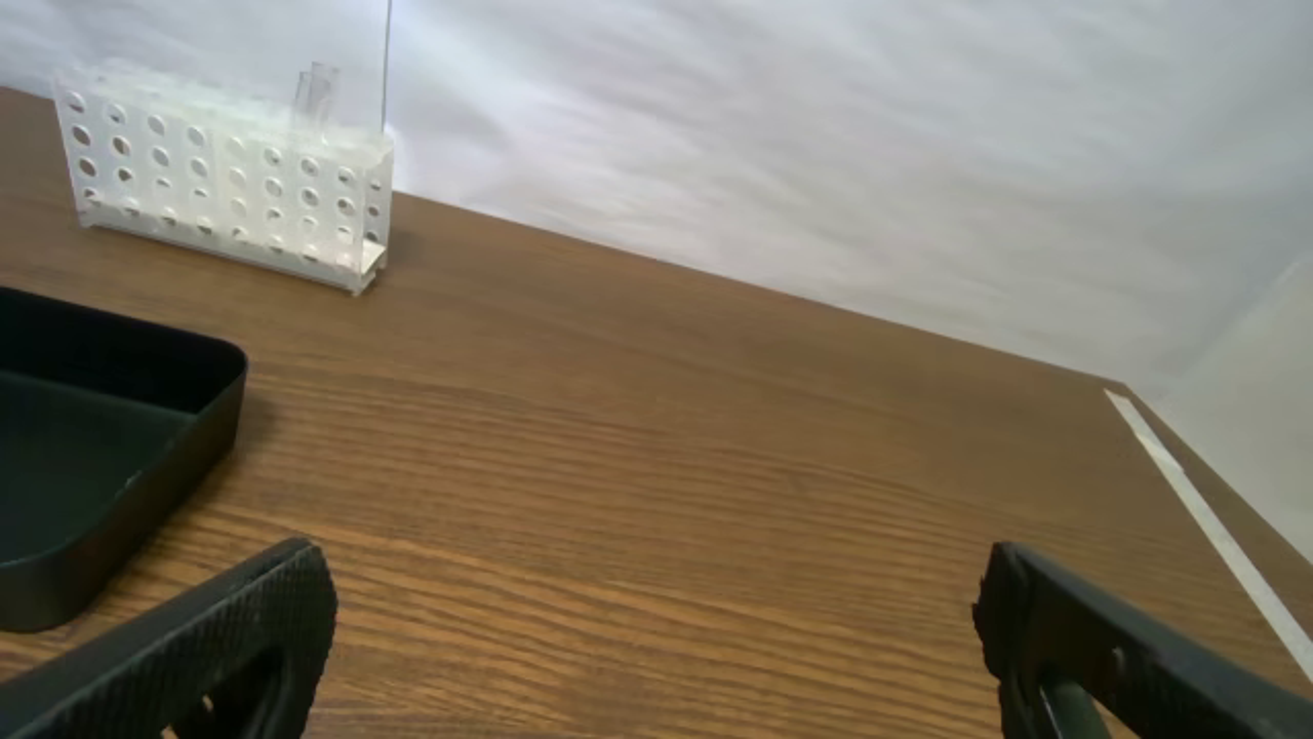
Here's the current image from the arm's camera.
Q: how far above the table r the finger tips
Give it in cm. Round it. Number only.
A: 17
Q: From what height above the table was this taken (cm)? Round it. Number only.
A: 25
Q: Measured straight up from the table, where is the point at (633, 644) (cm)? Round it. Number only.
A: 0
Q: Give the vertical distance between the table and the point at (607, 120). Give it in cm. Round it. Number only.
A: 11
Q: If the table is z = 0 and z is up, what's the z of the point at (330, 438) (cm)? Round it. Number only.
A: 0
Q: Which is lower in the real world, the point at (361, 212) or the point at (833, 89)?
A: point at (361, 212)
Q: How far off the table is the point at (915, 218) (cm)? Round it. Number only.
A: 11
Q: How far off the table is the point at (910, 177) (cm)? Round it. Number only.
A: 14
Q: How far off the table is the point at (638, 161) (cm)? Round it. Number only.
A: 9
